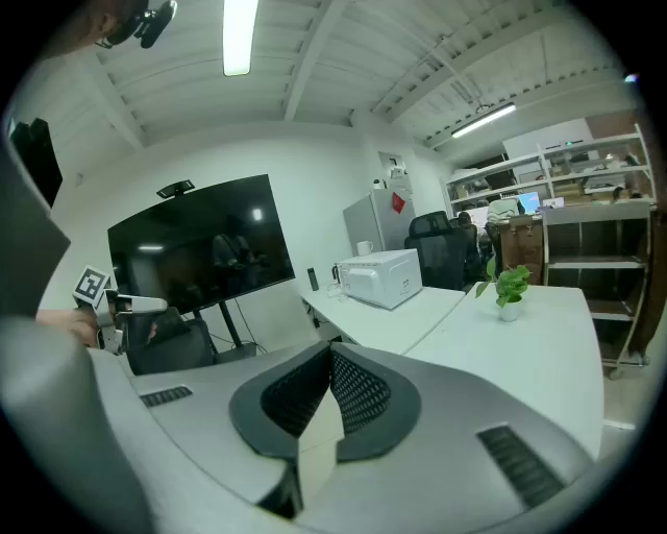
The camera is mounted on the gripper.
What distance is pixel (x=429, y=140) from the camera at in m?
It's 2.53 m away.
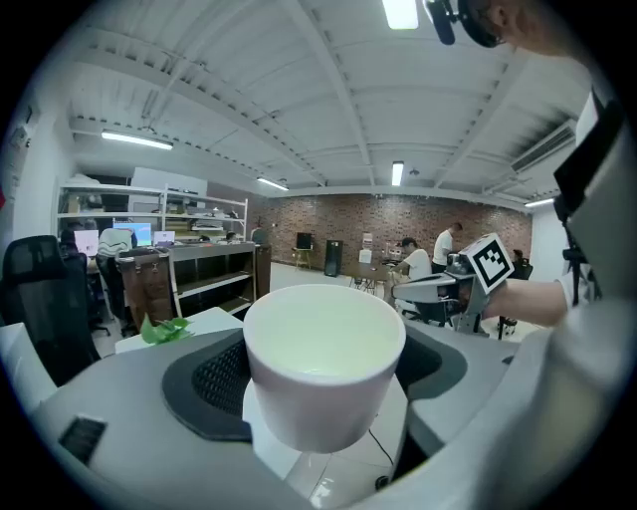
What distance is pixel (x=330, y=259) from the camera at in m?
It's 4.23 m away.
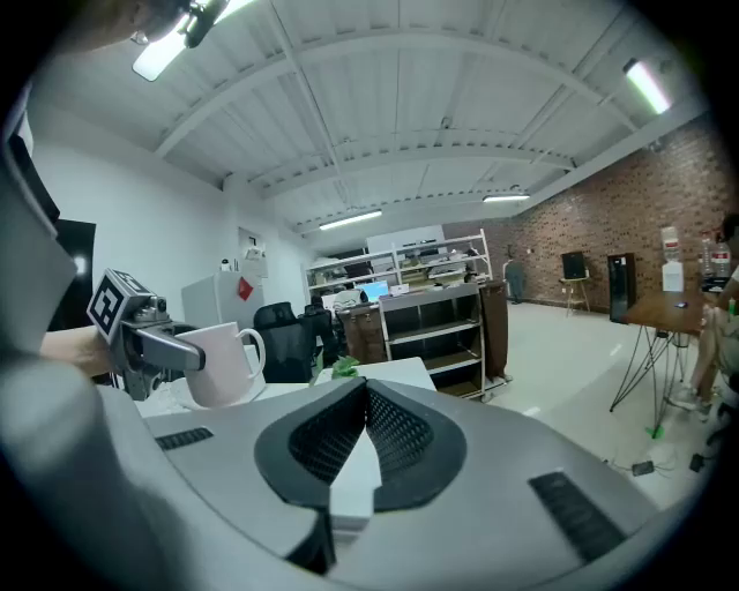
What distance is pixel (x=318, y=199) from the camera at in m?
It's 2.83 m away.
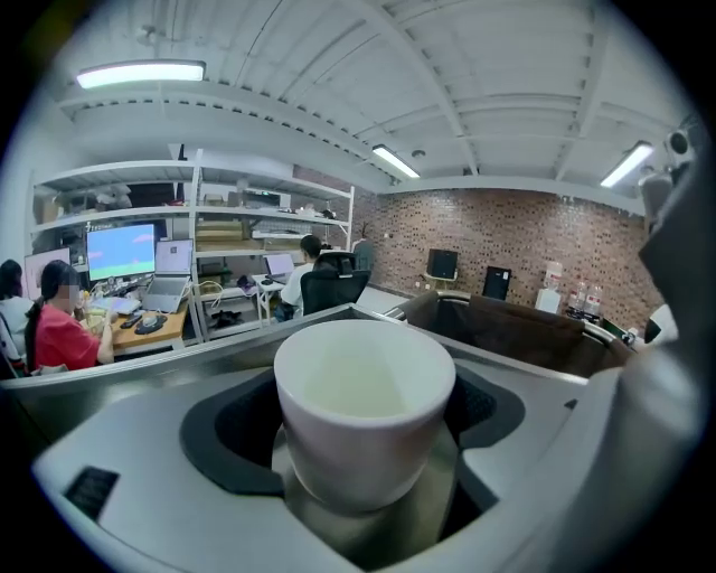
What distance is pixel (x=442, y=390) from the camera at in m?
It's 0.06 m away.
